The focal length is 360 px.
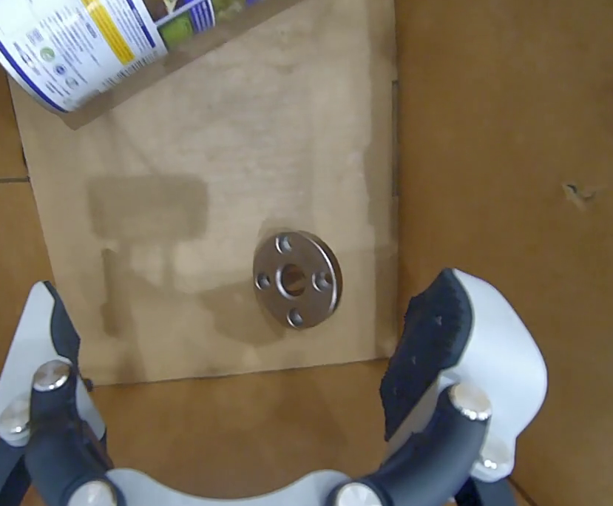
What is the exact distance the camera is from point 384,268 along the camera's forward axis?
0.24 m

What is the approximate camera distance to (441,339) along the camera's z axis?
89mm

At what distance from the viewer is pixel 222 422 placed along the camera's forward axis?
0.19 m

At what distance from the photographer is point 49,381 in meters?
0.07

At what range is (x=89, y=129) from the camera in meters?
0.18

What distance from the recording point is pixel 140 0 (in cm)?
13.1

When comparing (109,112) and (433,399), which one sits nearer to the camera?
(433,399)

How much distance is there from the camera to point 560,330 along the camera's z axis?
0.12 metres

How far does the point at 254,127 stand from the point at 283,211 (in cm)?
5.2

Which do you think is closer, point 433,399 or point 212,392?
point 433,399

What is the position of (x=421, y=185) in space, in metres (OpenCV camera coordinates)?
(0.058, -0.034, 0.201)

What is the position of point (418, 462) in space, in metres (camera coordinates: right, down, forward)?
(0.020, 0.038, 0.065)

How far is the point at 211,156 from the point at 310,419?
0.16 metres

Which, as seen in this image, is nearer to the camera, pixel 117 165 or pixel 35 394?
pixel 35 394

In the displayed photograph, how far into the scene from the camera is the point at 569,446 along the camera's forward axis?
0.388ft

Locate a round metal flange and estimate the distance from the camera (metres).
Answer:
(298, 289), 0.213 metres

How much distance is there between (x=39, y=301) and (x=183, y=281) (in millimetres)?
124

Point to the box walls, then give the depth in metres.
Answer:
[520,112], 0.132 metres

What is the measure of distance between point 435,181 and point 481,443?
0.459ft
